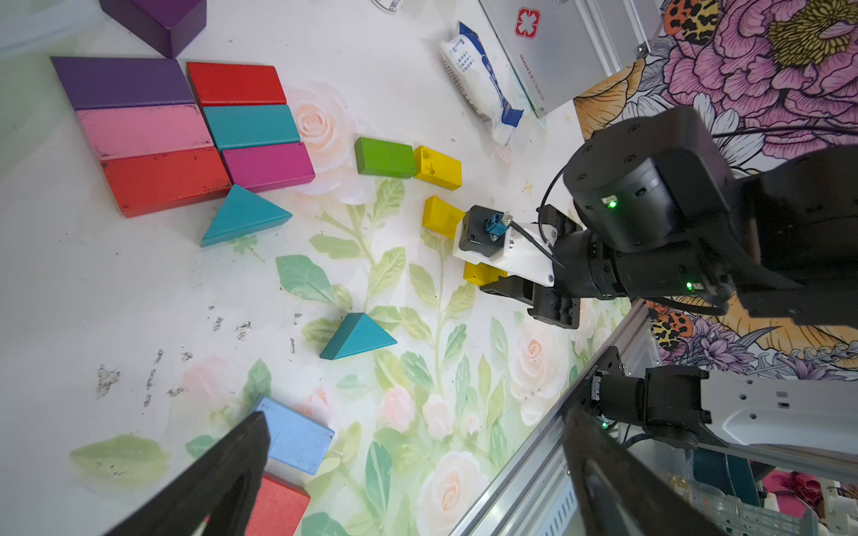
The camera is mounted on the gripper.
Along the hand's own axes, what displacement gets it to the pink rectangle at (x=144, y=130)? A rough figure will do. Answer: The hand-frame displacement from the fingertips to the pink rectangle at (x=144, y=130) is 17 cm to the left, 7 cm up and 14 cm forward.
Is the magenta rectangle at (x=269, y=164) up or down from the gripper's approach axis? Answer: In the gripper frame, pointing straight at the magenta rectangle at (x=269, y=164) requires the gripper to move up.
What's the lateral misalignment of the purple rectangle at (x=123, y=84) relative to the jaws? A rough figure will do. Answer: Taken left-right from the claw, the purple rectangle at (x=123, y=84) is located 18 cm to the left.
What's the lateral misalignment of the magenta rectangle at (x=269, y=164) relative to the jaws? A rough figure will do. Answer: Taken left-right from the claw, the magenta rectangle at (x=269, y=164) is located 11 cm to the left.
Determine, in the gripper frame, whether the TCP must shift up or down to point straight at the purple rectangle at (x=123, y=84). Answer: In the gripper frame, the vertical direction toward the purple rectangle at (x=123, y=84) is up.
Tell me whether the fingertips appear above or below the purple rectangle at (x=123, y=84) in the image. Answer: In the image, the fingertips are below the purple rectangle at (x=123, y=84).
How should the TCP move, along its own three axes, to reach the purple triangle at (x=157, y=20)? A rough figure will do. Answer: Using the gripper's own axes, the move from the fingertips to the purple triangle at (x=157, y=20) is 17 cm to the left, 13 cm up and 17 cm forward.
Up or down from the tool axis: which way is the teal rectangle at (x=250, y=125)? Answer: For pointing at the teal rectangle at (x=250, y=125), the required vertical shift in the tool frame is up.
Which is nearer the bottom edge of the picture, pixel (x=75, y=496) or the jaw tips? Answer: Pixel (x=75, y=496) is nearer the bottom of the picture than the jaw tips.
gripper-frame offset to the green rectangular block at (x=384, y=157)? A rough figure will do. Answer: The hand-frame displacement from the fingertips to the green rectangular block at (x=384, y=157) is 3 cm to the left, 4 cm up and 24 cm forward.
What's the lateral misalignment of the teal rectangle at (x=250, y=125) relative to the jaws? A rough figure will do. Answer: Taken left-right from the claw, the teal rectangle at (x=250, y=125) is located 13 cm to the left.
